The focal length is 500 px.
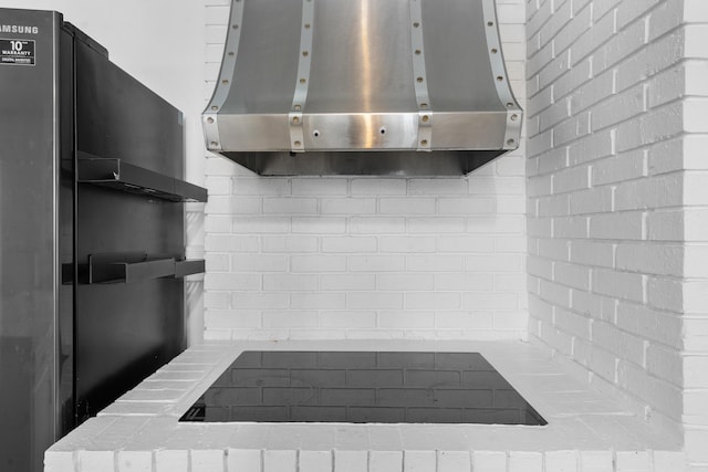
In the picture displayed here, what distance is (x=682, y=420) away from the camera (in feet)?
3.34

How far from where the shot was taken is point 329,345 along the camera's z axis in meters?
1.87

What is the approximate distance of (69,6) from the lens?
1.99 m

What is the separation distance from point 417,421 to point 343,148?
71 cm

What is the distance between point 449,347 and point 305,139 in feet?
3.15

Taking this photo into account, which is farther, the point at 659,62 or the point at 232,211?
the point at 232,211

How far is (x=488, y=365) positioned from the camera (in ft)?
5.31

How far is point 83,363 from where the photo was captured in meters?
1.19

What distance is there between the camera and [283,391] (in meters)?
1.37

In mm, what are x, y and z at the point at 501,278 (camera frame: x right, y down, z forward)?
(573, 163, 1957)

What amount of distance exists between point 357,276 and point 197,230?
67 centimetres

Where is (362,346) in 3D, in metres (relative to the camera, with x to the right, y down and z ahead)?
(0.03, 0.41, 1.85)

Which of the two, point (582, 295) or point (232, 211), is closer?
point (582, 295)

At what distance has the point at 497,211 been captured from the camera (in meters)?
1.95

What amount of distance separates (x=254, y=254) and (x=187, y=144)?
0.52 meters

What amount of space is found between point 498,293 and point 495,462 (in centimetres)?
101

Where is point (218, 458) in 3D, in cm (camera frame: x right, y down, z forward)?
(-27, 45, 102)

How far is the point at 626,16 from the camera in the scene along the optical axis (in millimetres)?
1210

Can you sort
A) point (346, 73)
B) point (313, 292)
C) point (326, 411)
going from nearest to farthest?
point (326, 411) < point (346, 73) < point (313, 292)

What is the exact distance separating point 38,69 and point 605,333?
1503 millimetres

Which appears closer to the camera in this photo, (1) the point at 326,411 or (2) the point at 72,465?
(2) the point at 72,465

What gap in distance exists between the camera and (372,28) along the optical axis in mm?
1536

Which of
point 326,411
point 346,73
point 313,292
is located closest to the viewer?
point 326,411
